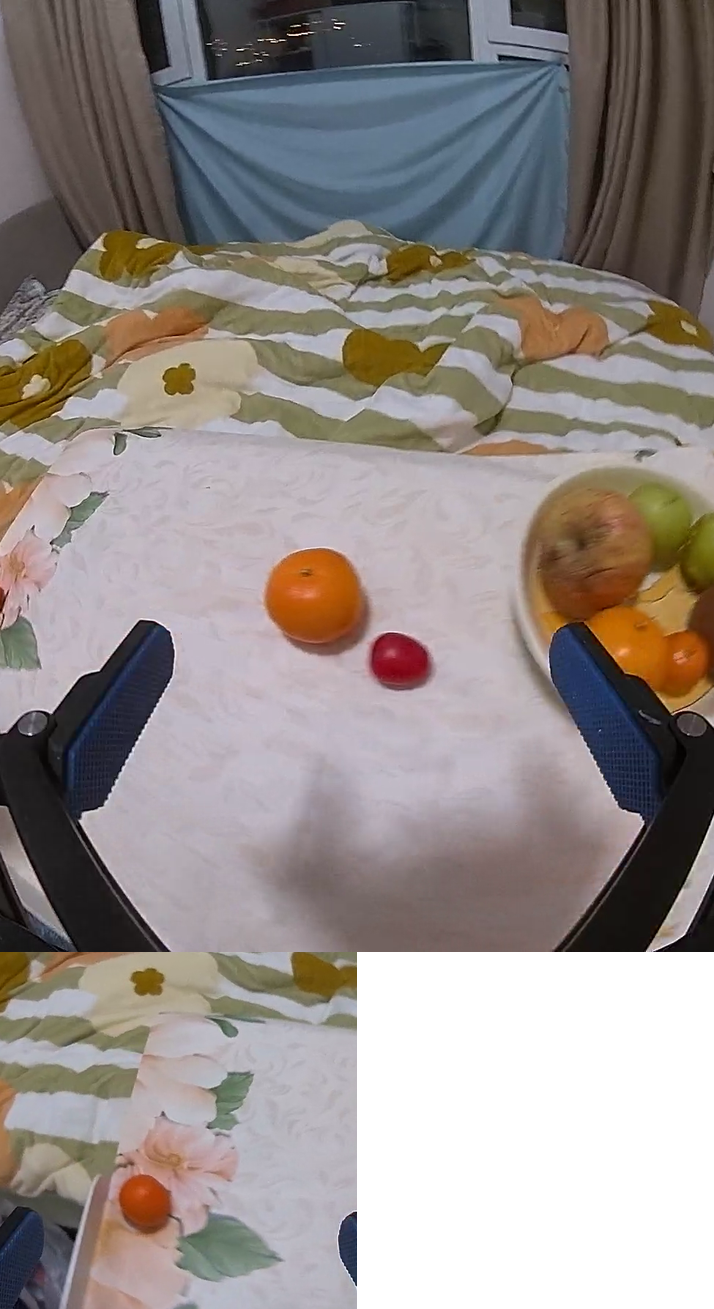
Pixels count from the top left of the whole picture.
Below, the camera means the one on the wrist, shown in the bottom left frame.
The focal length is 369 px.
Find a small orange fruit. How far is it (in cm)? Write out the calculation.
Pixel: (143, 1202)
Endpoints: (128, 1222), (162, 1184)
Apparent size = sqrt((162 - 128)^2 + (1222 - 1184)^2) = 51 px
Physical size: about 3.4 cm
Distance from the camera = focal length * physical size / apparent size = 369 * 3.4 / 51 = 24.6 cm
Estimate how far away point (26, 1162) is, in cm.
52.1
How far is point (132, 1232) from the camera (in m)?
0.24
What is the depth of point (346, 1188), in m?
0.26
